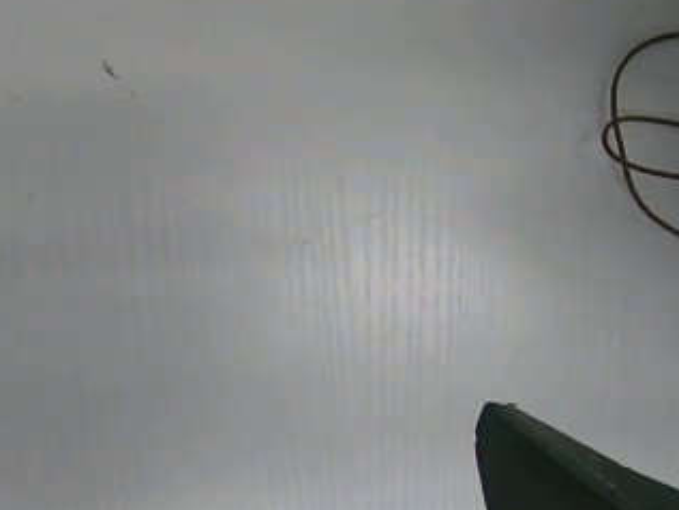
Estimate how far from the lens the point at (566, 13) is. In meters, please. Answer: Around 0.309 m.
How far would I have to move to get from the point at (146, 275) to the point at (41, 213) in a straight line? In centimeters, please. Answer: I'd say 4.1 cm.
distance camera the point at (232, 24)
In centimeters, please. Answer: It's about 28.9 cm away.
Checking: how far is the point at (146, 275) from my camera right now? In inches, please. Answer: Around 11.2 in.
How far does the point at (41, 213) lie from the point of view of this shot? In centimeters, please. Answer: Roughly 27.9 cm from the viewpoint.
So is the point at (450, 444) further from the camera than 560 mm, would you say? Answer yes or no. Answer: no
